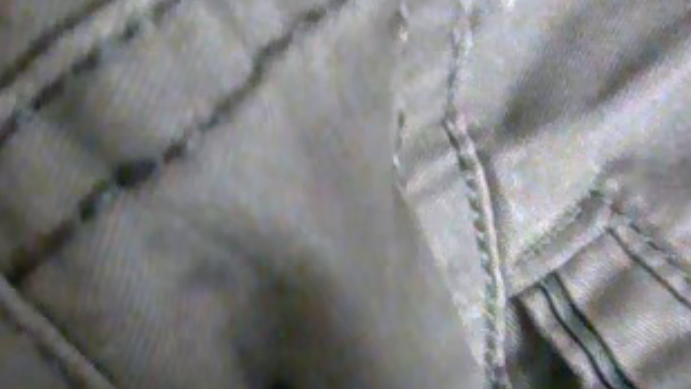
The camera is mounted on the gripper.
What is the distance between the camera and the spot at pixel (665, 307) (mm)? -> 157 millimeters
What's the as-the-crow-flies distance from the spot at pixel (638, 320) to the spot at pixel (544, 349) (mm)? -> 20 millimeters
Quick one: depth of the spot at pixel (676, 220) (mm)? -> 157 millimeters
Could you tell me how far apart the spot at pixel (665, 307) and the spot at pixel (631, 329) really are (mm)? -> 9 millimeters
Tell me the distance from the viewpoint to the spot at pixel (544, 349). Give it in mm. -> 151 millimeters
